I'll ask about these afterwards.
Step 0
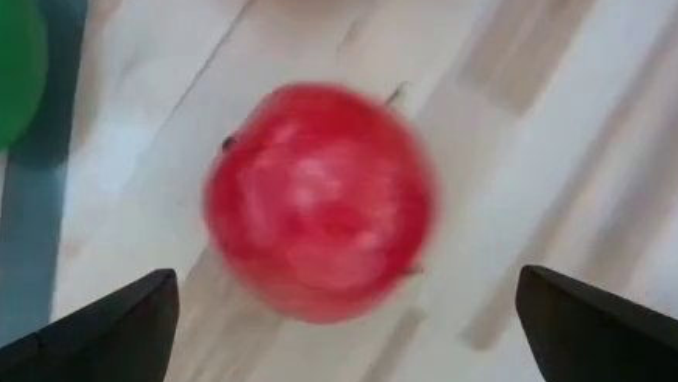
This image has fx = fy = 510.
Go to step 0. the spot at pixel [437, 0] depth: 233 mm
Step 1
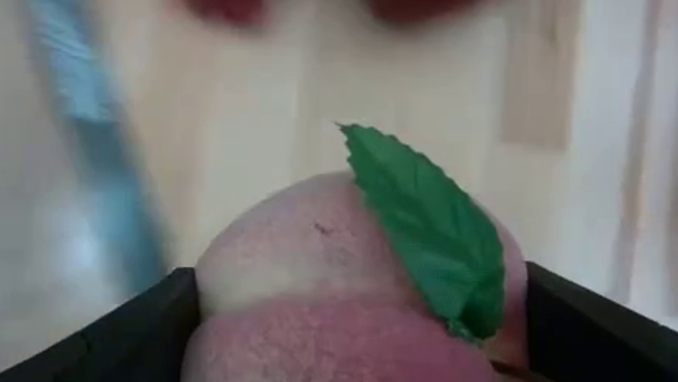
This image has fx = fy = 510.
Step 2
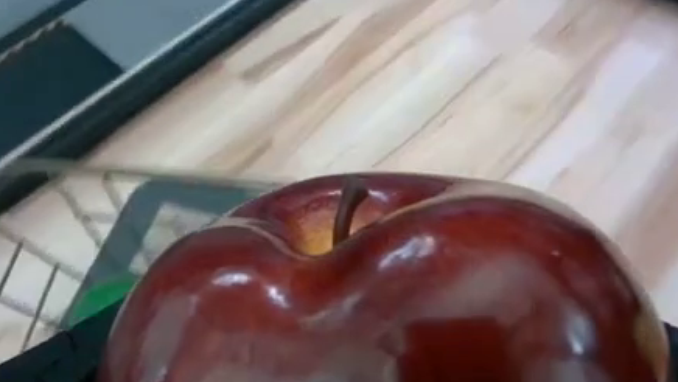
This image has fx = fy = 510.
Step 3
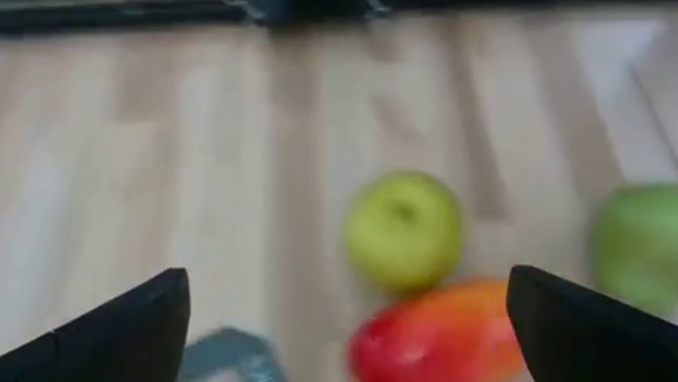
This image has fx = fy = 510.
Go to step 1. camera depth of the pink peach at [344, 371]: 74 mm
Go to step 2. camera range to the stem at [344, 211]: 77 mm
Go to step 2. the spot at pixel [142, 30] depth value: 1709 mm
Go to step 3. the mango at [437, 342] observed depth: 265 mm
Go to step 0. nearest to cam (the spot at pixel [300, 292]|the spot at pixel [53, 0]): the spot at pixel [300, 292]
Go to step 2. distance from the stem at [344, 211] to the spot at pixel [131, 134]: 348 mm
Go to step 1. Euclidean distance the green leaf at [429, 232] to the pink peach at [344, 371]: 27 mm
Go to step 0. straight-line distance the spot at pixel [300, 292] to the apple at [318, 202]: 28 mm
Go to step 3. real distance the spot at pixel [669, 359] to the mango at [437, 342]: 205 mm
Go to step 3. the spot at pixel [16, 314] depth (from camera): 314 mm
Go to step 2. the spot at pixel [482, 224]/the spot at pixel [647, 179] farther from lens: the spot at pixel [647, 179]
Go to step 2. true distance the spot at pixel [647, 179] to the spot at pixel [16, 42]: 1935 mm
